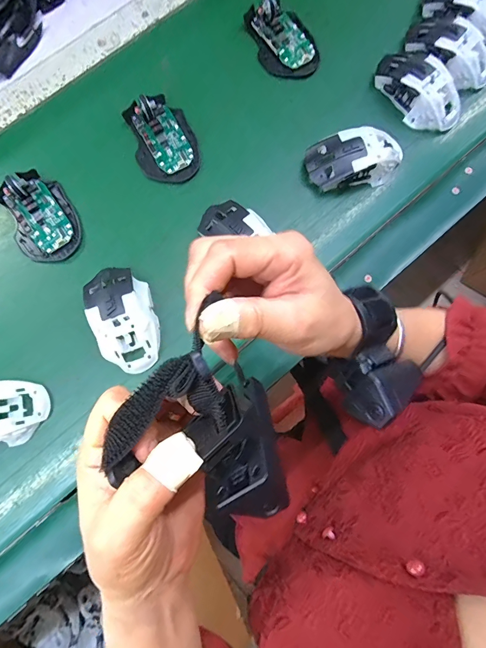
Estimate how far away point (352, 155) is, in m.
0.380
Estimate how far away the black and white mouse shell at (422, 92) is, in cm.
41.3
